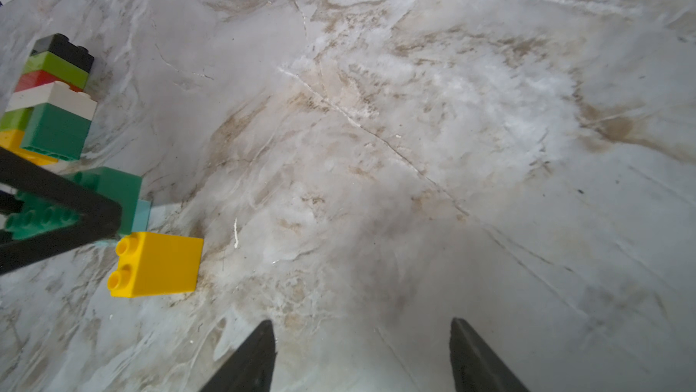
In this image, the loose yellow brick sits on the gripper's left.
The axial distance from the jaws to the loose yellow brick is 5 centimetres.
